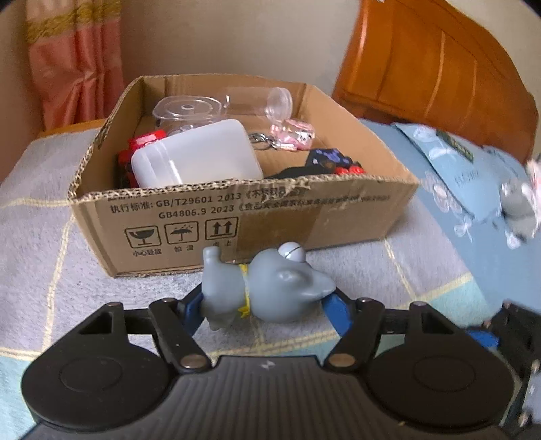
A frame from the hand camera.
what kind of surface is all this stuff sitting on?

It's on a table covered with a light patterned cloth.

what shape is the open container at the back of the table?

rectangular, open-topped box

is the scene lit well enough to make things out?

Yes, it's bright enough to see the objects clearly.

In terms of depth, which comes first from the camera: point [215, 348] or point [412, 328]? Reply in plain English.

Point [412, 328] is closer.

how far away is the cardboard box @ [270, 216] from the camera in this shot
Answer in millimeters. Reply in plain English.

The depth is 157 mm.

In this picture, how far from the camera is point [346, 234]? Answer in millimeters. Reply in plain English.

Estimated at 203 mm.

